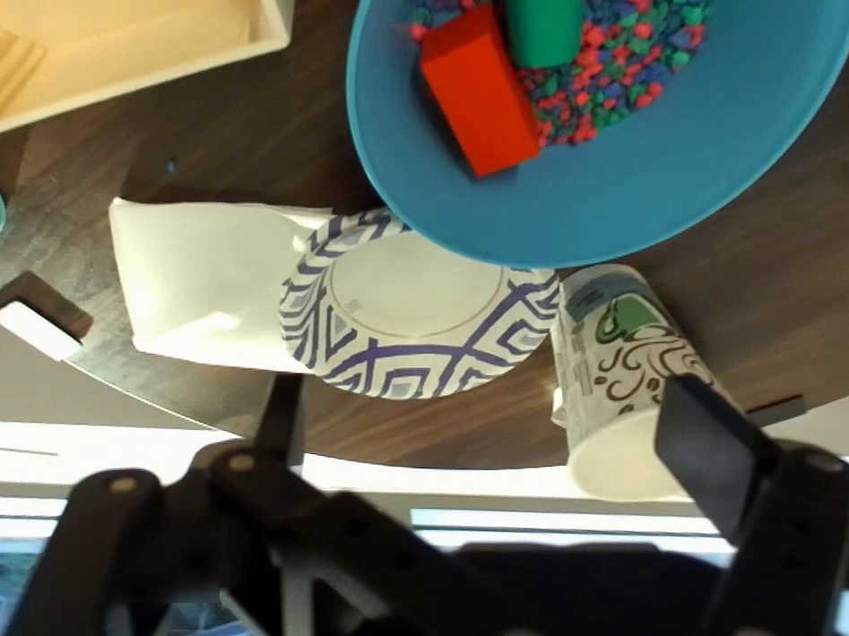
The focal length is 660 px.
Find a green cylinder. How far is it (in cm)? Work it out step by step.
Position in the image: (545, 30)
Edges: (507, 34), (581, 34)
Size in pixels = 581 − 507 = 74 px
Real size ≈ 2.9 cm
Depth = focal length × real size ÷ size in pixels = 660 × 2.9 ÷ 74 = 25.9 cm
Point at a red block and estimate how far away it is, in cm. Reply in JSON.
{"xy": [480, 95], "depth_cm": 27.1}
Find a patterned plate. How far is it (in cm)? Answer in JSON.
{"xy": [419, 357], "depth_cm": 41.0}
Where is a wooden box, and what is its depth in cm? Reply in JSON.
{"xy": [153, 75], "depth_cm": 24.7}
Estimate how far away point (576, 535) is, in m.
0.942
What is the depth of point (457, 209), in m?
0.298
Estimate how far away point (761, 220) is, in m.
0.363
